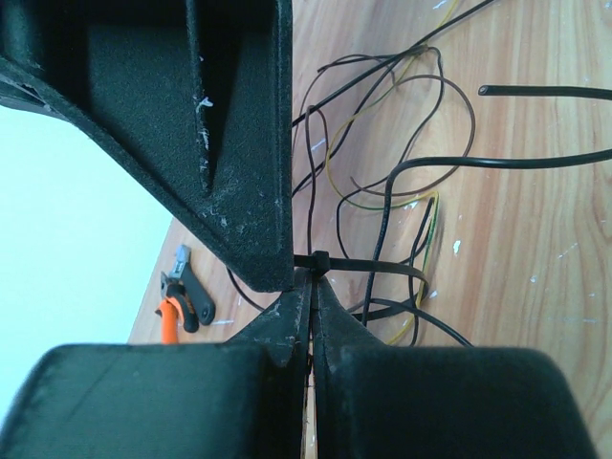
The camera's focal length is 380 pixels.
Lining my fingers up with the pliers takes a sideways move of 14.3 centimeters left.
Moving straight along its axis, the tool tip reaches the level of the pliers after 12.6 centimeters.
